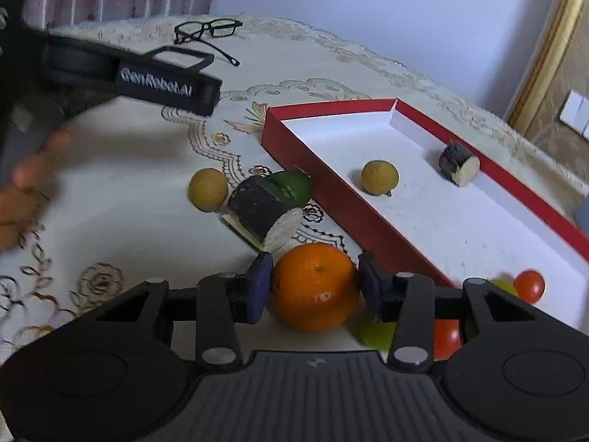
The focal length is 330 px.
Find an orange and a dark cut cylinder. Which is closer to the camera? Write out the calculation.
Orange: at (315, 286), depth ≈ 11.9 cm
Dark cut cylinder: at (263, 216), depth ≈ 17.2 cm
Compare the depths: 11.9 < 17.2
Closer: orange
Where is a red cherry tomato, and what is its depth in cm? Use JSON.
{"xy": [529, 286], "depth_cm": 18.7}
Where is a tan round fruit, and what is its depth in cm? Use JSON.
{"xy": [379, 177], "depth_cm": 24.4}
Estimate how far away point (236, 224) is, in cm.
18.5
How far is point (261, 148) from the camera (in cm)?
27.6
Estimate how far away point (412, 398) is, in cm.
4.4
